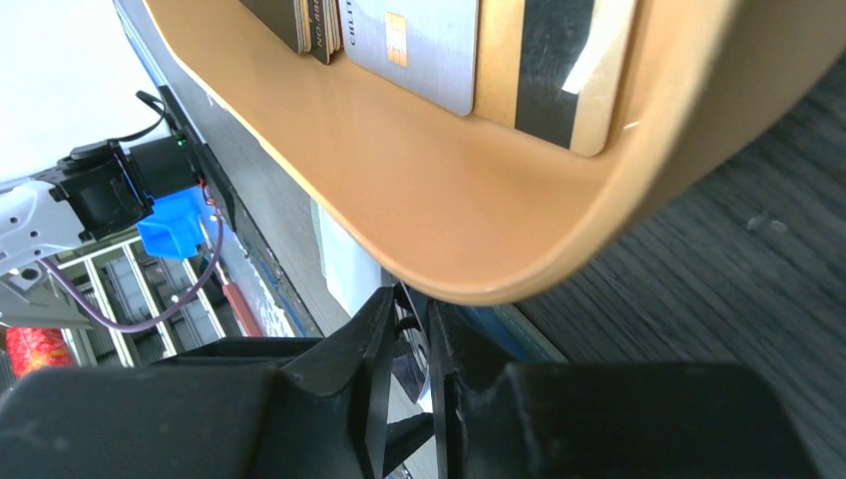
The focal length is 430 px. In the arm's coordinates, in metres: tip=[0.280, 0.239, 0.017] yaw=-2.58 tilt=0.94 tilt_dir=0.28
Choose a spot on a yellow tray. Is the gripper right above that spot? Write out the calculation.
Yellow tray: at (420, 200)
Going straight down, the gripper lands at: (433, 284)
Offset right in the picture ≈ 0.038 m (measured parallel to the ground, though from here the point appears left of the landing spot)
Offset up in the picture ≈ 0.066 m
Picture right, in the arm's axes = (cos(yaw), sin(yaw)) = (cos(-2.58), sin(-2.58)) = (-0.846, -0.533)
Picture up, in the arm's axes = (-sin(yaw), cos(yaw)) = (0.533, -0.846)
Move = offset right × picture right + offset up × picture up = 0.038 × (-0.846, -0.533) + 0.066 × (0.533, -0.846) = (0.003, -0.076) m
New position = tip + move = (0.280, 0.239) + (0.003, -0.076) = (0.283, 0.163) m
Distance to move = √(0.003² + (-0.076)²) = 0.076 m
Lined up (within 0.02 m)? 0.076 ≥ 0.02, so no
